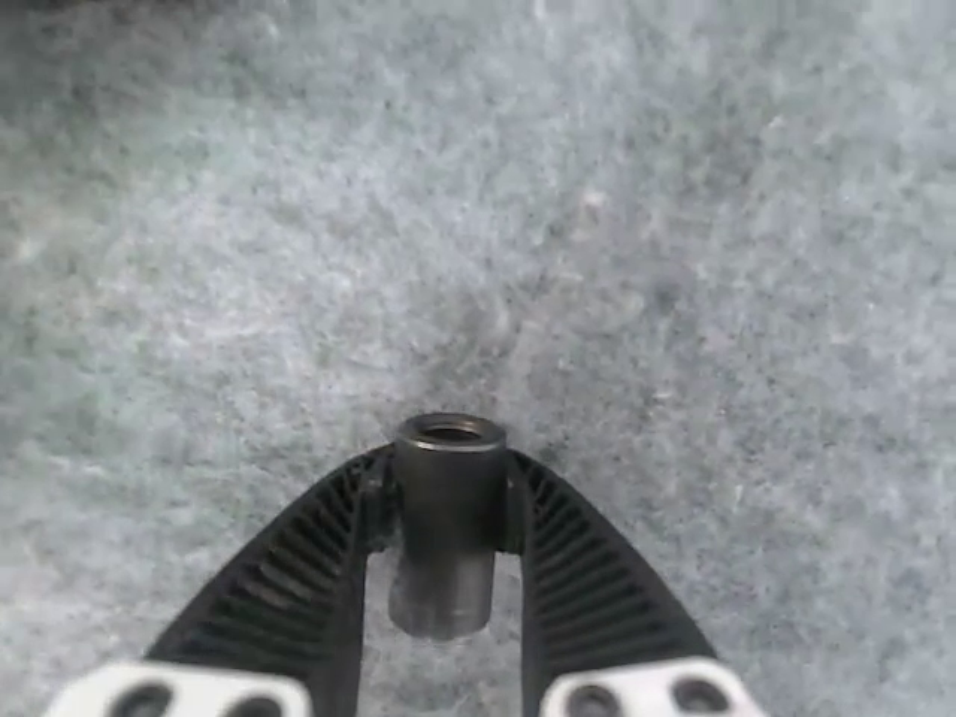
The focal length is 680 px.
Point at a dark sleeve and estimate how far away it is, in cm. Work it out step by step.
Position in the image: (445, 508)
Endpoints: (450, 638), (453, 413)
Span in the image = √((453 - 450)² + (638 - 413)²) = 225 px
Actual span ≈ 3.8 cm
Distance from the camera = focal length · actual span / span in the image = 680 · 3.8 / 225 = 11.5 cm
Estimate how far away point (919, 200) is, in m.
0.128
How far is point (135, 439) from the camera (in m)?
0.131
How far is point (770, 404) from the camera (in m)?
0.132
